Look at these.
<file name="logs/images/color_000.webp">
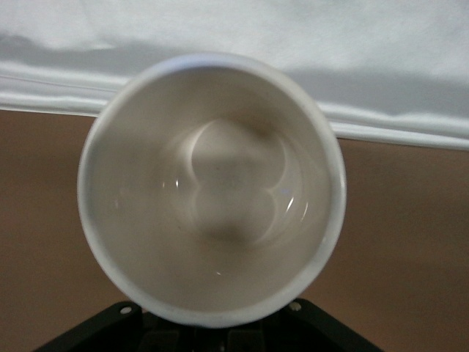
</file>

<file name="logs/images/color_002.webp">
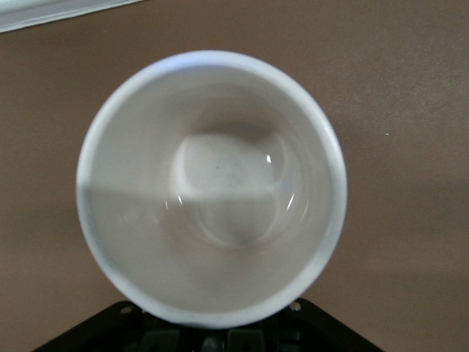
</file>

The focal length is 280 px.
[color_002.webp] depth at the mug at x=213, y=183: 17.5 cm
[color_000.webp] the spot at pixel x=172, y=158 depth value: 17.3 cm
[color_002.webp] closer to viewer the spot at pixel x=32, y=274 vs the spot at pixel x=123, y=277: the spot at pixel x=123, y=277
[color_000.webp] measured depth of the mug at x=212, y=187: 18.4 cm
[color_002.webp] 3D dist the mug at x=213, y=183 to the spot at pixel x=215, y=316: 9.2 cm
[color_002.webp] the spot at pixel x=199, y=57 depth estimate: 9.9 cm
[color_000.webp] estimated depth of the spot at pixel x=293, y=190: 17.1 cm
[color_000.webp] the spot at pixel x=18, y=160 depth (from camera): 26.8 cm
